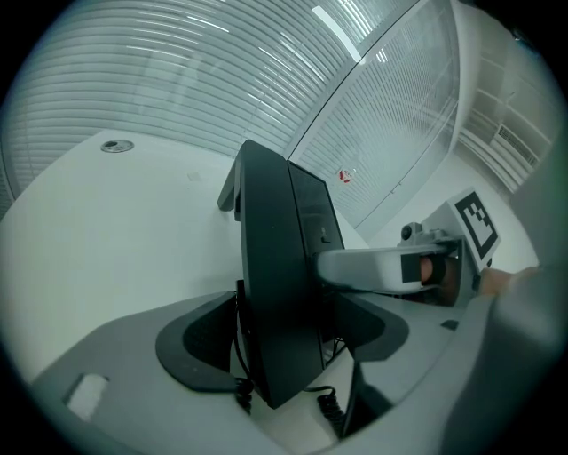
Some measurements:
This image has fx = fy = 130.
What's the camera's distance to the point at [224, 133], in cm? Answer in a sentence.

The point at [224, 133] sits 31.0 cm from the camera.

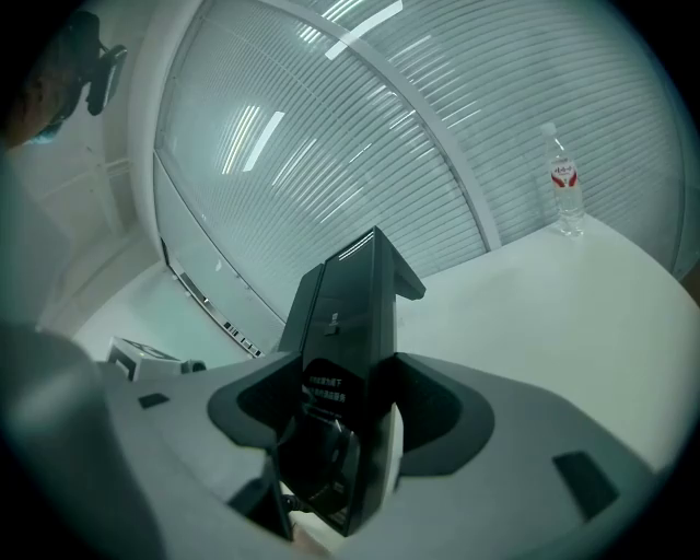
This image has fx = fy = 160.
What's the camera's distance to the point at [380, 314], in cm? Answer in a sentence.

The point at [380, 314] sits 10.3 cm from the camera.

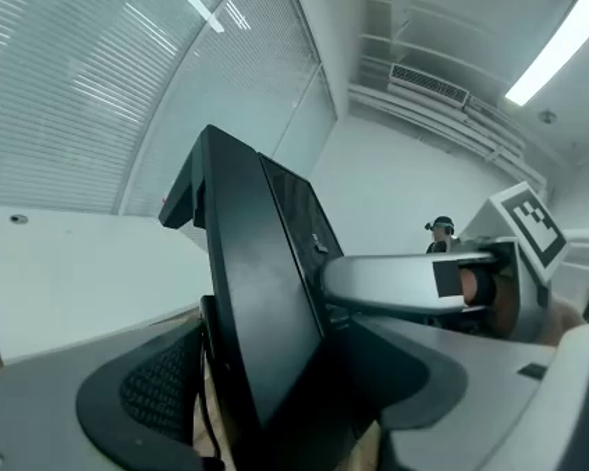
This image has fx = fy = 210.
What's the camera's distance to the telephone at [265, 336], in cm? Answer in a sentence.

The telephone at [265, 336] sits 7.5 cm from the camera.

